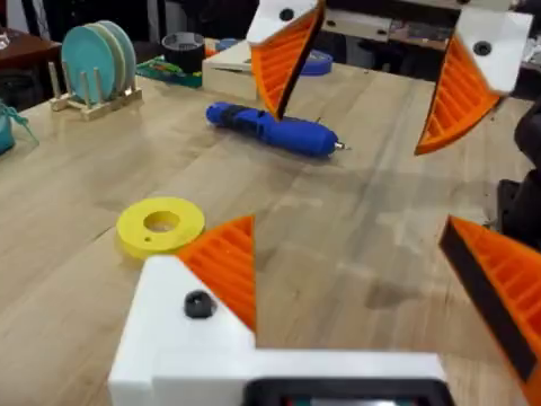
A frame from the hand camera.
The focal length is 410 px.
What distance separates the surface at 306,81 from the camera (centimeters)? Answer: Approximately 84.9 centimetres.
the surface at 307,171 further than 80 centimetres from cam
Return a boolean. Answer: false
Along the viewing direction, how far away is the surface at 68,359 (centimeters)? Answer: Around 30.3 centimetres.
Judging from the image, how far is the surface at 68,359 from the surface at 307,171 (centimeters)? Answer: Around 36.2 centimetres, point to point.
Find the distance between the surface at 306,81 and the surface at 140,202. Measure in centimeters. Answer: My estimate is 52.2 centimetres.
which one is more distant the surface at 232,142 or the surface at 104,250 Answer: It's the surface at 232,142.
